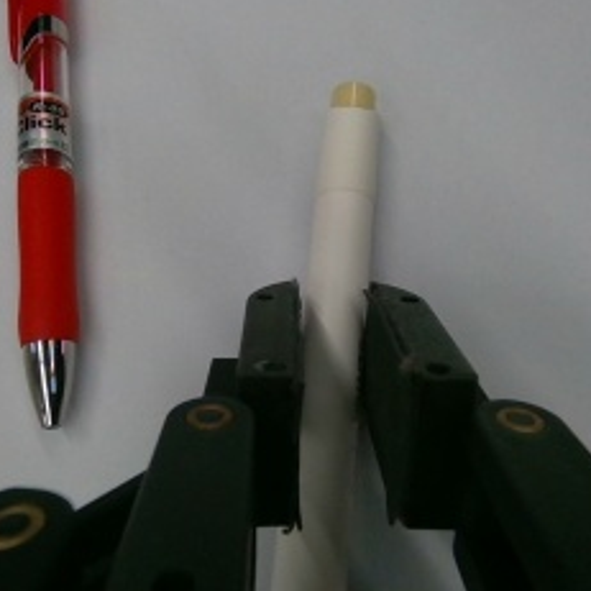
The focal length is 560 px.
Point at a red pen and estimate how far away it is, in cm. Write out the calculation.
Position in the image: (34, 195)
Edge pixels: (20, 204), (73, 203)
Span in pixels = √((73 - 20)² + (204 - 203)²) = 53 px
Physical span ≈ 1.1 cm
Depth = focal length · physical span / span in pixels = 560 · 1.1 / 53 = 11.6 cm
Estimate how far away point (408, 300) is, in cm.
8.7
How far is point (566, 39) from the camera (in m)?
0.138
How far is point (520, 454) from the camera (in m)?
0.060
